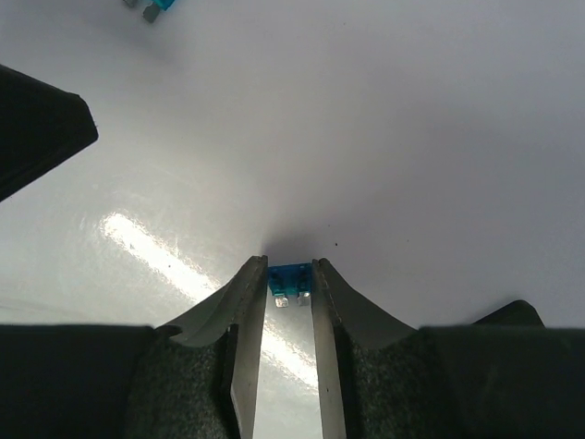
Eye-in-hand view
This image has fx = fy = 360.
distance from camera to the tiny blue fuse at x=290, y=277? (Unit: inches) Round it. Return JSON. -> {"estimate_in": 6}
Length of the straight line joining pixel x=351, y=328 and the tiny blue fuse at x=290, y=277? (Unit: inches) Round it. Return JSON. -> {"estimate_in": 3}
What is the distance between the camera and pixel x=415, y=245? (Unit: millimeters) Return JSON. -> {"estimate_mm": 149}
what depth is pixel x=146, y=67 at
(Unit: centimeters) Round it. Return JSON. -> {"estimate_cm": 14}
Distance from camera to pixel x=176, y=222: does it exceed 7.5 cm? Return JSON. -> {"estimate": true}
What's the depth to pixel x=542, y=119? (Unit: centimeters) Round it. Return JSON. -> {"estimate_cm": 14}
